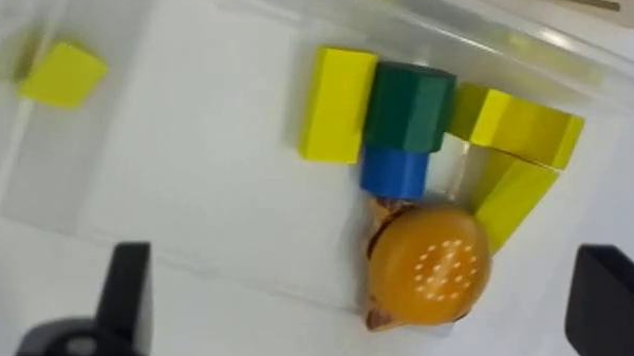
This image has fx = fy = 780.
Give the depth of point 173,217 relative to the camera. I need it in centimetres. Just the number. 41.8
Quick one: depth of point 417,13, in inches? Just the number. 16.9
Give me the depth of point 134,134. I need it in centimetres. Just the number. 40.0
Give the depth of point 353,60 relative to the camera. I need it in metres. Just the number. 0.407
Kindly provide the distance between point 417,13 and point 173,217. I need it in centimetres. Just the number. 17.2
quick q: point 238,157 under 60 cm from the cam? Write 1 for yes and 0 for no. 1
